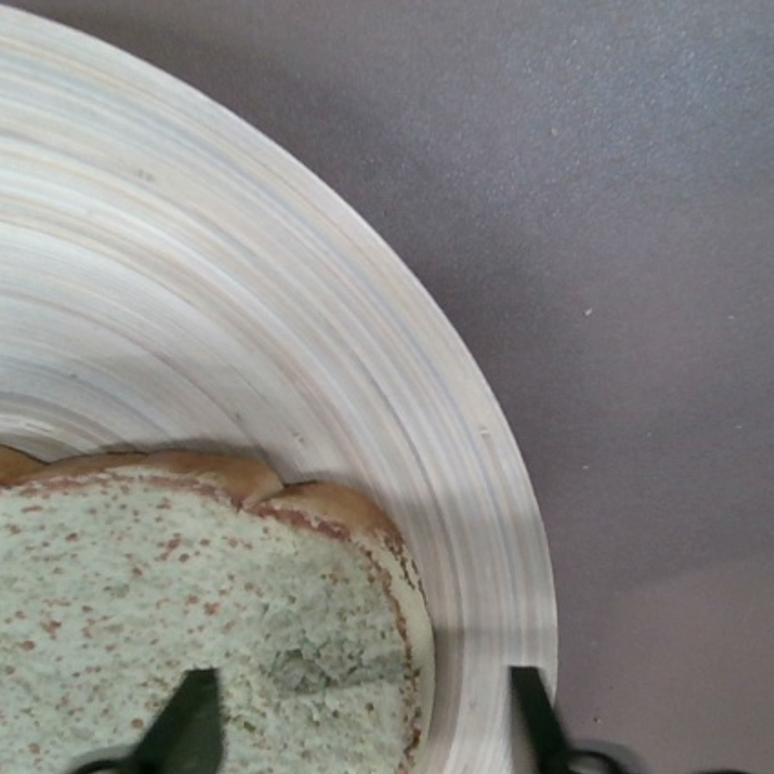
EE-frame delta to the plate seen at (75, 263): 65 mm to the left, 100 mm up and 8 mm forward
gripper lateral delta to the bread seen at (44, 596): 80 mm to the left
forward distance from fingertips along the gripper's pointing direction to the bread: 13 mm
